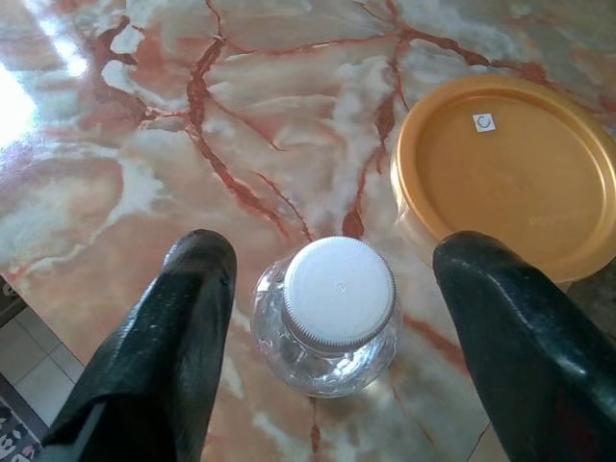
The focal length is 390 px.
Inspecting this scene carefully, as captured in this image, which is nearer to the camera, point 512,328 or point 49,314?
point 512,328

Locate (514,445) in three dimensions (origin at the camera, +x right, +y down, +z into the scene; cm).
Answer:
(3.7, 4.0, 7.2)

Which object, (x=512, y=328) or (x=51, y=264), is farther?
(x=51, y=264)

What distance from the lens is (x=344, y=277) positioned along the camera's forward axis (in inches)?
4.03

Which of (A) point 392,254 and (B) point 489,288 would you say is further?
(A) point 392,254

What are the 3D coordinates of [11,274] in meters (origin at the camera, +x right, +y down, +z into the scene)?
(-0.184, 0.027, 0.236)

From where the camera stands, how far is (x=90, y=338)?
224mm

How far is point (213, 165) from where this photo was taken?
0.894 feet

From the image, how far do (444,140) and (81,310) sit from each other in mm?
234

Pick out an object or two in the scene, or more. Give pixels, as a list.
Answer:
- small clear water bottle (332, 319)

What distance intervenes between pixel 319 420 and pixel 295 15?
12.28 inches

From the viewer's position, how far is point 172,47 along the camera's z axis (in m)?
0.314

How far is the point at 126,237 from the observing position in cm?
24.8

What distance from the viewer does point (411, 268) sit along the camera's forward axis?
0.823 feet

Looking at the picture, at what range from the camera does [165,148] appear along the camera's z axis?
276 millimetres

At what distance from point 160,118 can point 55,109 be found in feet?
0.254

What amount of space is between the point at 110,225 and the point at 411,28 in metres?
0.287

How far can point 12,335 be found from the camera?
92.1 cm
